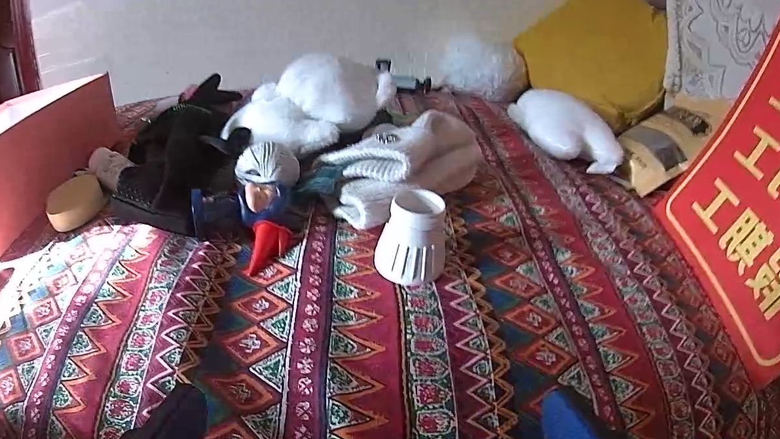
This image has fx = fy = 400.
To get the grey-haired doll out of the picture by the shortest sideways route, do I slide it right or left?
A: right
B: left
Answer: B
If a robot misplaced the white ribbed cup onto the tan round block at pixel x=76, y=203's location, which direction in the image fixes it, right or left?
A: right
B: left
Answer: A
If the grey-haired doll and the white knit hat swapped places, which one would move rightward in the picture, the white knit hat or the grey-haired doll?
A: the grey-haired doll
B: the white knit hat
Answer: A
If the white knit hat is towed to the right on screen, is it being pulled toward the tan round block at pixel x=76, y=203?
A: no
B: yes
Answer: A
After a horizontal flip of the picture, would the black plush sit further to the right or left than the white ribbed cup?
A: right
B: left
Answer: A
